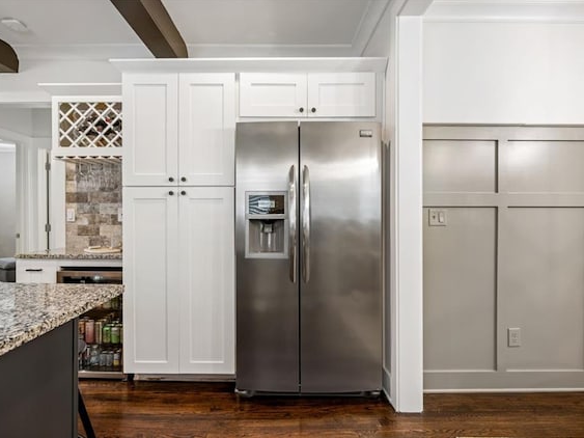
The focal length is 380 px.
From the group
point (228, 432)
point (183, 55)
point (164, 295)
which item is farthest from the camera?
point (183, 55)

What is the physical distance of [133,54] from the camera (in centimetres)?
328

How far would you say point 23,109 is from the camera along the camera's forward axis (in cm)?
485

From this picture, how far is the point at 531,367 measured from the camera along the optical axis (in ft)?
8.83

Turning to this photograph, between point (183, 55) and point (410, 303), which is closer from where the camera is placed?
point (410, 303)

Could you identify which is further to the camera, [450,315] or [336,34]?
[336,34]

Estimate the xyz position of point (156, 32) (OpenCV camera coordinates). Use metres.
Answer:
(-0.93, -1.27, 2.58)

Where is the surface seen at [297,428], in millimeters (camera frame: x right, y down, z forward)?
(28, 1185, 2177)

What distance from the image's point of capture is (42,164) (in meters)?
4.91

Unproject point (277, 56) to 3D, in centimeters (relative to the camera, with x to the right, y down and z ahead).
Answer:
(-13, -143, 338)

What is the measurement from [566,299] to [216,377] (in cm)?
250

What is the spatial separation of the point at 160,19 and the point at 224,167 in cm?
109

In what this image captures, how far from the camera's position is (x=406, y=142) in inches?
93.8

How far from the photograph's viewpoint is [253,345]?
2.46 meters

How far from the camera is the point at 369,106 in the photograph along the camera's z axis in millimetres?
2674

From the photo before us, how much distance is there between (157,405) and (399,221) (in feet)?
6.27

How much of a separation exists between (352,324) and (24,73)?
3536mm

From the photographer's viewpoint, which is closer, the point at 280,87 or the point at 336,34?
the point at 280,87

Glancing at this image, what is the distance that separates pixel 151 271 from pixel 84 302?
1.54 meters

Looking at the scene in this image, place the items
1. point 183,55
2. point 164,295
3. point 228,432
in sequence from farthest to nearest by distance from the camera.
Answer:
point 183,55 → point 164,295 → point 228,432

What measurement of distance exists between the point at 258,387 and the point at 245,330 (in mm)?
380

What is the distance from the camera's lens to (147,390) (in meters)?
2.58

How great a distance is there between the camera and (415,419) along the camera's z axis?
230 cm
